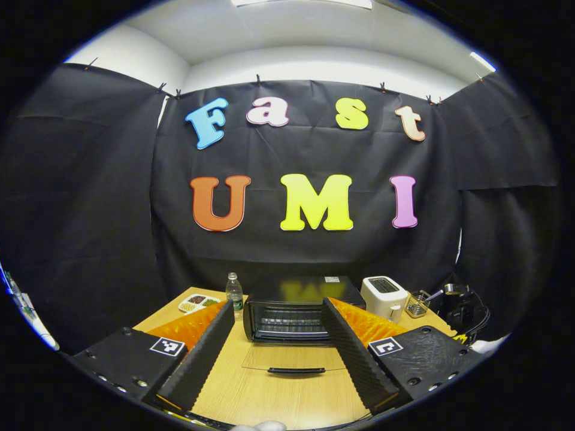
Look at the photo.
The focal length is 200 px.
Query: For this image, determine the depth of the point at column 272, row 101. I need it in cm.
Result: 82.7 cm
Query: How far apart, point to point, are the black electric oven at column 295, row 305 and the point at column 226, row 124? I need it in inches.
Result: 36.7 in
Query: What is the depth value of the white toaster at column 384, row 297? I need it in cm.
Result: 48.3 cm
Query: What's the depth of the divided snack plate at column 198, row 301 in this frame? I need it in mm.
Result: 633 mm
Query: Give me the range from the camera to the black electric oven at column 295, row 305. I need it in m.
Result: 0.427 m
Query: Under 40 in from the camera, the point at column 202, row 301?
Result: yes
